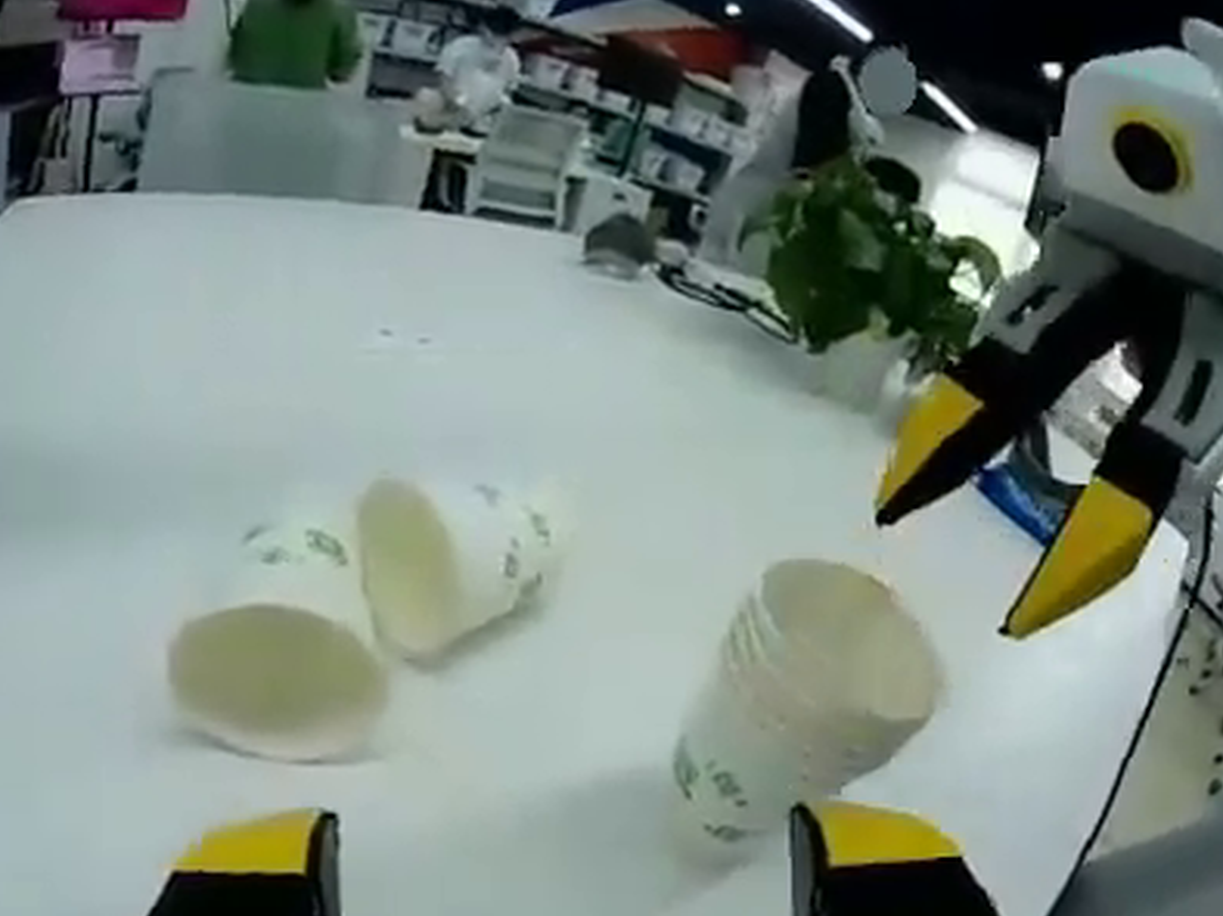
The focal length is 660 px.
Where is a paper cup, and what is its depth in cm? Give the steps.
Location: (457, 554)
Endpoints: (462, 485), (462, 634)
Apparent size = 634 - 485 = 149 px
Physical size ≈ 6.0 cm
Depth = focal length × physical size / apparent size = 660 × 6.0 / 149 = 26.6 cm
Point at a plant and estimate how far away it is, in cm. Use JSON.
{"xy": [858, 259], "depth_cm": 68.0}
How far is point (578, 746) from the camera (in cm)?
25.9
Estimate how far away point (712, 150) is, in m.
5.081
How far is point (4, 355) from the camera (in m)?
0.351
